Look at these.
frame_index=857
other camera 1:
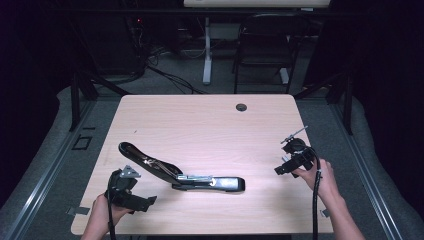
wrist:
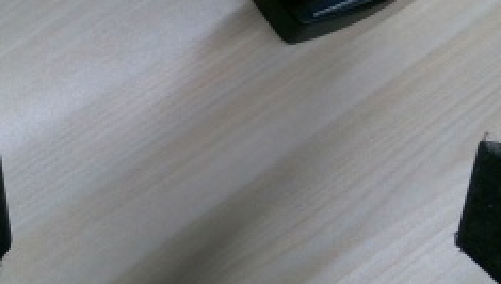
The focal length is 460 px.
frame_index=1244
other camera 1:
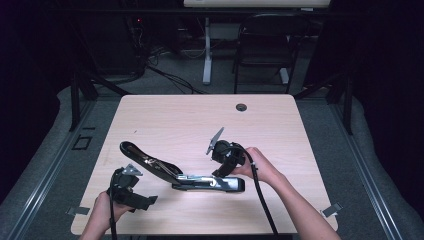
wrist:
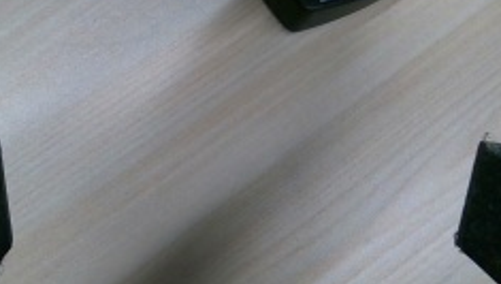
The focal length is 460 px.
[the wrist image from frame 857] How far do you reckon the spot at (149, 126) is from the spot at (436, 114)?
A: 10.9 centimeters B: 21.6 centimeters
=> A
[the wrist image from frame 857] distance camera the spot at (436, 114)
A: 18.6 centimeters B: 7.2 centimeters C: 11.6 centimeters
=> A
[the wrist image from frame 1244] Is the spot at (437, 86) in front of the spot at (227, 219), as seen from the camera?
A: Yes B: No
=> B
